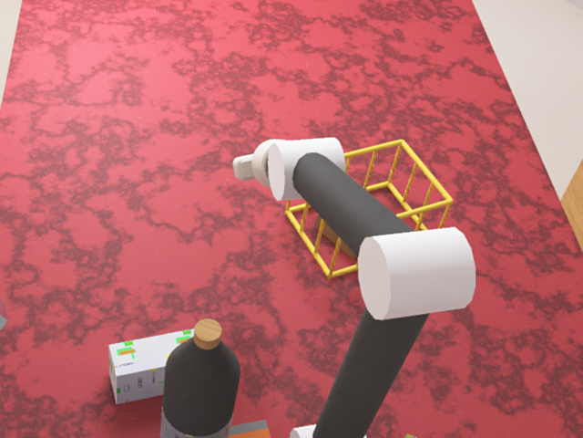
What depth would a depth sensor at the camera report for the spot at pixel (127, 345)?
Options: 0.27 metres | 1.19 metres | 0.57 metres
1.19 metres
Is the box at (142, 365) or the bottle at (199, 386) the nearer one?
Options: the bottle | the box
the bottle
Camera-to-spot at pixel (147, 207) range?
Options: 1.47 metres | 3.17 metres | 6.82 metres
1.47 metres
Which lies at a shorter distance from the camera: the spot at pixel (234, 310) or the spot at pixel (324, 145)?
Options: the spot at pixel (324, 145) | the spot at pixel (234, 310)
the spot at pixel (324, 145)
